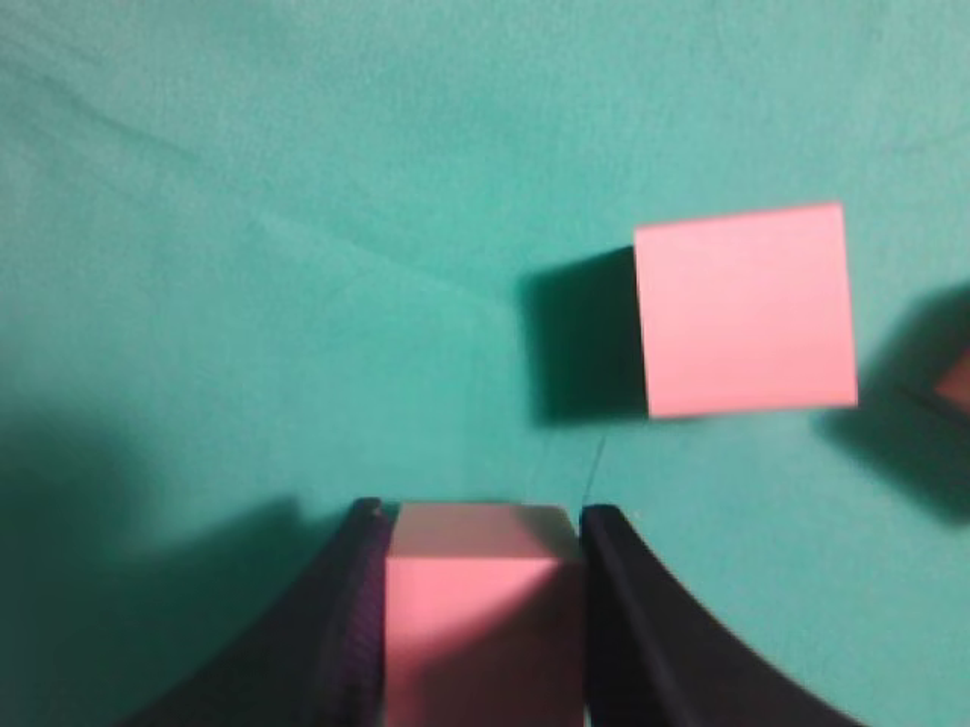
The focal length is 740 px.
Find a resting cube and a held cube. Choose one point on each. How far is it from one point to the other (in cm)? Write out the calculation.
Resting cube: pixel (743, 312), depth ~ 11.3 cm
Held cube: pixel (484, 606), depth ~ 10.8 cm
Offset across the image ~ 5.8 cm
Depth offset = 11.3 - 10.8 = 0.5 cm
Total distance = sqrt(offset across the image**2 + depth offset**2) = sqrt(5.8**2 + 0.5**2) = 5.8 cm
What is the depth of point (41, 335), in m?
0.17
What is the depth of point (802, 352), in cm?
11.2
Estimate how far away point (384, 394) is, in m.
0.16
